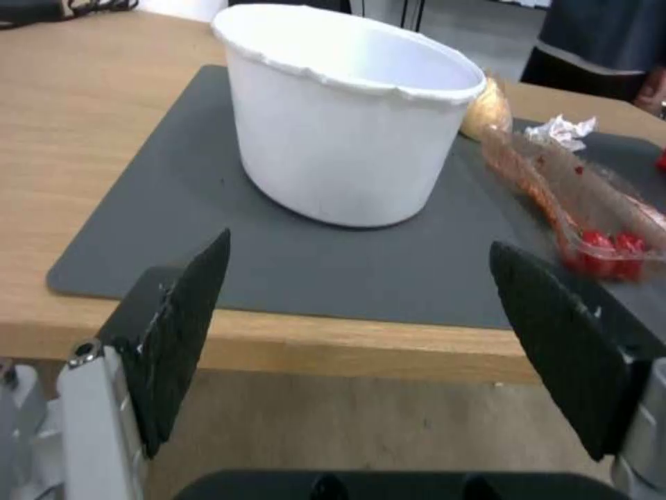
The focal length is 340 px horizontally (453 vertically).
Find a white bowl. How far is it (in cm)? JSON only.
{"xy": [349, 105], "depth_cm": 21.8}
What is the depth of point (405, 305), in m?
0.230
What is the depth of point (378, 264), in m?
0.255
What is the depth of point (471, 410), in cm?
112.1
